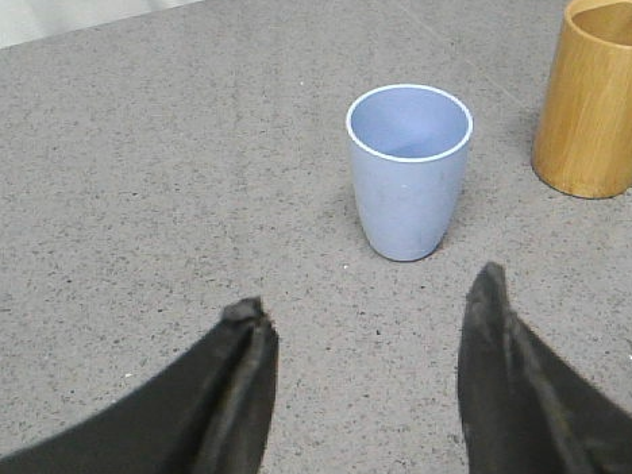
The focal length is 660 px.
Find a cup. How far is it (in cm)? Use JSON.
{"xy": [409, 131], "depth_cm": 45.5}
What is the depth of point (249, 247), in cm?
47.4
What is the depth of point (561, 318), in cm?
43.0
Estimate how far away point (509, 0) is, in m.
0.745
